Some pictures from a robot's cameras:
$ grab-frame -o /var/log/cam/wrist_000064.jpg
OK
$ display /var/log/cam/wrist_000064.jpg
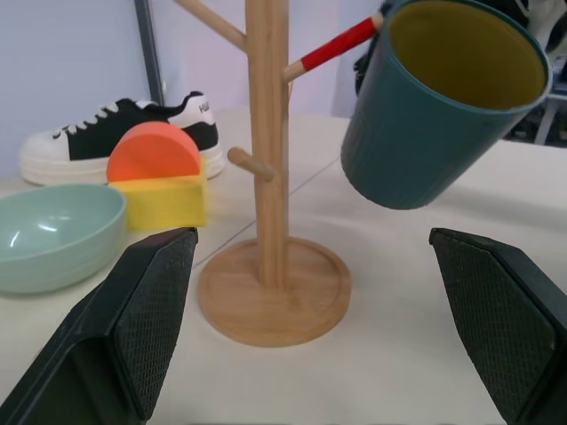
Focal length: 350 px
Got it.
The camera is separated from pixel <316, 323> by 25.7 centimeters.
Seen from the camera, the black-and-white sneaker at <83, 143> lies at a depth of 45.3 centimeters.
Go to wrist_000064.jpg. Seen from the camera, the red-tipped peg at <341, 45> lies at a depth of 19.5 centimeters.
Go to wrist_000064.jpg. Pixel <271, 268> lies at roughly 27.8 centimeters from the camera.
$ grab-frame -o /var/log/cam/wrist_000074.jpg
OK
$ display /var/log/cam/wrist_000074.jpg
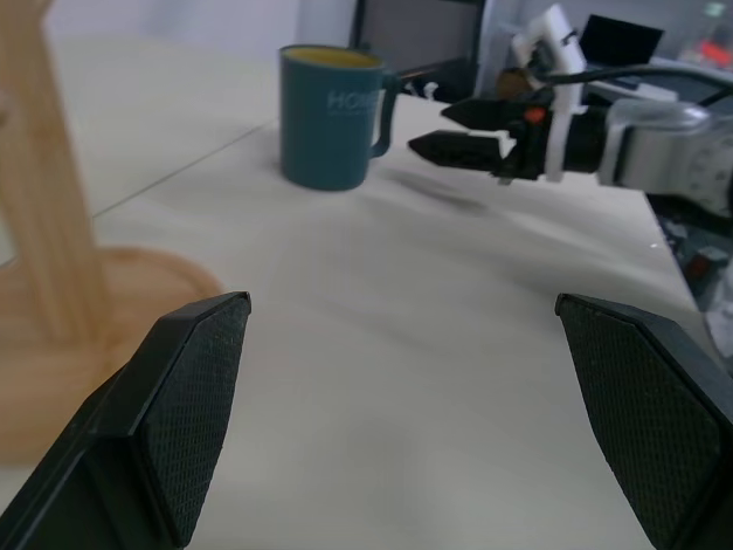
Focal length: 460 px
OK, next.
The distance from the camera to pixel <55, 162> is 16.3 centimeters.
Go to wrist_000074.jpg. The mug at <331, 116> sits 34.2 centimeters from the camera.
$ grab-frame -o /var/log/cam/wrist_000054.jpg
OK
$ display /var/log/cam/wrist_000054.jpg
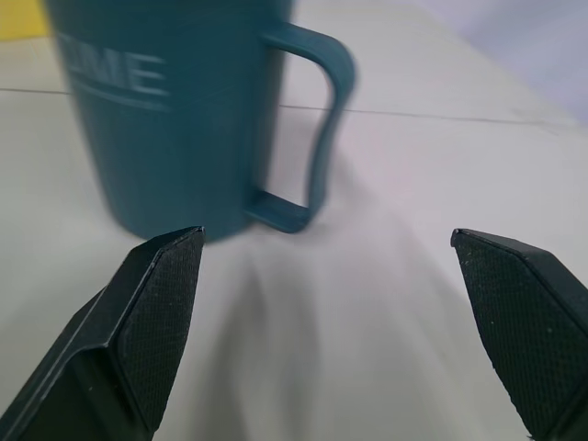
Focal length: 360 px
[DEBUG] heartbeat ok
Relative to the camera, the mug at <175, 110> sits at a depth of 10.8 centimeters.
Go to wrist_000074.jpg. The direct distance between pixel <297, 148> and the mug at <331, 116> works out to 3.8 centimeters.
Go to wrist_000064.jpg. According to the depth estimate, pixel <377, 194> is 23.0 centimeters from the camera.
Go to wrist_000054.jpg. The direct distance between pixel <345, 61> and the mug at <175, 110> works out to 5.7 centimeters.
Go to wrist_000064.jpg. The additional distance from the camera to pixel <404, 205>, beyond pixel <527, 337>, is 17.0 centimeters.
